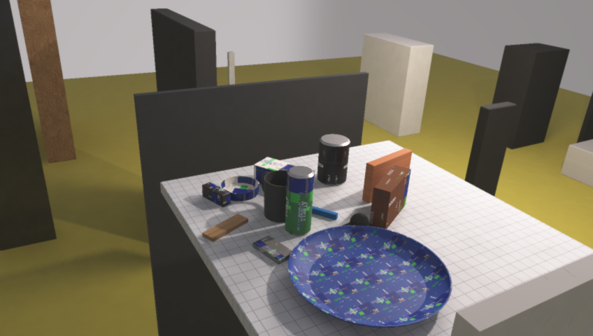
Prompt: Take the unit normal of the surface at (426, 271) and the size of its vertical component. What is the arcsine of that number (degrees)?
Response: 62°

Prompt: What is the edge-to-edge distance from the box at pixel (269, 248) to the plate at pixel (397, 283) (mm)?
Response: 16 millimetres

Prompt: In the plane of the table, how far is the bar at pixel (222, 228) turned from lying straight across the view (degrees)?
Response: 53°

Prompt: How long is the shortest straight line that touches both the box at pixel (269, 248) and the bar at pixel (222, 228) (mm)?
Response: 69 millimetres

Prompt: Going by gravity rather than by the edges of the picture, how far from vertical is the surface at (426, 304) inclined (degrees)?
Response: 64°

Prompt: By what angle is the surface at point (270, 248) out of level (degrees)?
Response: 0°

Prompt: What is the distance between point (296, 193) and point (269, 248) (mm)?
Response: 116 millimetres

